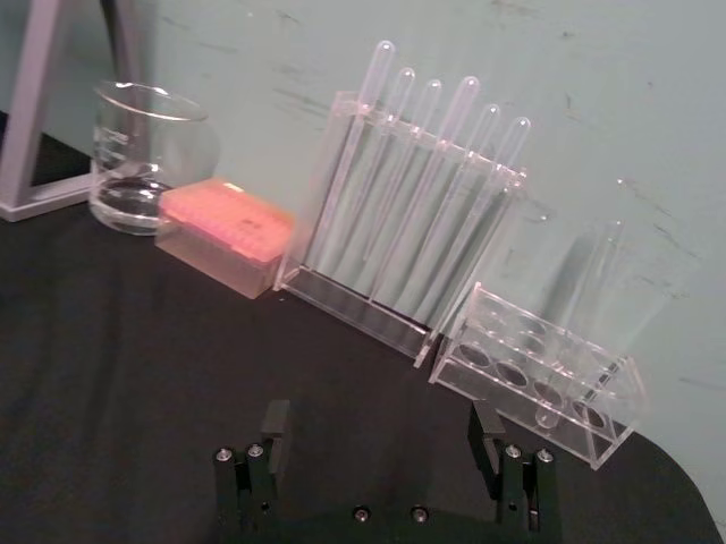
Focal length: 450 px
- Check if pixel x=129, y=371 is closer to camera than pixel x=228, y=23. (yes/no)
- Yes.
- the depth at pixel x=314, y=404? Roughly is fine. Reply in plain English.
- Pixel x=314, y=404 appears at a camera distance of 319 millimetres.
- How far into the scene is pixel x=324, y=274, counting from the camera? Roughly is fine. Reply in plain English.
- The distance from the camera to pixel x=324, y=274 is 470 millimetres.
